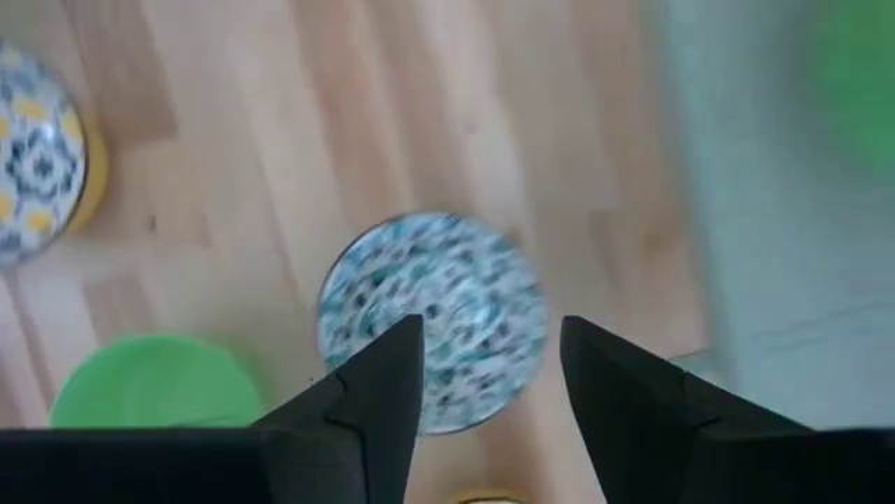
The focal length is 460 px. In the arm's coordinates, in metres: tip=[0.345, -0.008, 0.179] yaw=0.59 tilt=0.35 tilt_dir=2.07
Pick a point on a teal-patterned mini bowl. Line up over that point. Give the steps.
Teal-patterned mini bowl: at (434, 266)
Where the gripper would land: (458, 286)
Error right in the picture ≈ -0.015 m
Error up in the picture ≈ 0.011 m
Picture right, in the arm's axes = (cos(yaw), sin(yaw)) = (cos(0.59), sin(0.59)) = (0.831, 0.556)
Picture up, in the arm's axes = (-sin(yaw), cos(yaw)) = (-0.556, 0.831)
Move = error right * picture right + error up * picture up = -0.015 * (0.831, 0.556) + 0.011 * (-0.556, 0.831) = (-0.019, 0.001) m
Target = tip + move = (0.345, -0.008) + (-0.019, 0.001) = (0.326, -0.007) m
Distance to move = sqrt((-0.019)^2 + 0.001^2) = 0.019 m
Lined up before the move (within 0.02 m)? 0.019 < 0.02, so yes
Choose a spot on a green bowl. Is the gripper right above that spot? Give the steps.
Green bowl: at (162, 380)
Where the gripper would land: (458, 286)
Error right in the picture ≈ -0.189 m
Error up in the picture ≈ -0.063 m
Picture right, in the arm's axes = (cos(yaw), sin(yaw)) = (cos(0.59), sin(0.59)) = (0.831, 0.556)
Picture up, in the arm's axes = (-sin(yaw), cos(yaw)) = (-0.556, 0.831)
Move = error right * picture right + error up * picture up = -0.189 * (0.831, 0.556) + (-0.063) * (-0.556, 0.831) = (-0.122, -0.157) m
Target = tip + move = (0.345, -0.008) + (-0.122, -0.157) = (0.223, -0.165) m
Distance to move = sqrt((-0.122)^2 + (-0.157)^2) = 0.199 m
Lined up (within 0.02 m)? 0.199 >= 0.02, so no
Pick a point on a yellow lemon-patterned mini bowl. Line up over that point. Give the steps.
Yellow lemon-patterned mini bowl: at (48, 195)
Where the gripper would land: (458, 286)
Error right in the picture ≈ -0.252 m
Error up in the picture ≈ 0.053 m
Picture right, in the arm's axes = (cos(yaw), sin(yaw)) = (cos(0.59), sin(0.59)) = (0.831, 0.556)
Picture up, in the arm's axes = (-sin(yaw), cos(yaw)) = (-0.556, 0.831)
Move = error right * picture right + error up * picture up = -0.252 * (0.831, 0.556) + 0.053 * (-0.556, 0.831) = (-0.239, -0.096) m
Target = tip + move = (0.345, -0.008) + (-0.239, -0.096) = (0.106, -0.104) m
Distance to move = sqrt((-0.239)^2 + (-0.096)^2) = 0.258 m
Lined up before the move (within 0.02 m)? 0.258 >= 0.02, so no
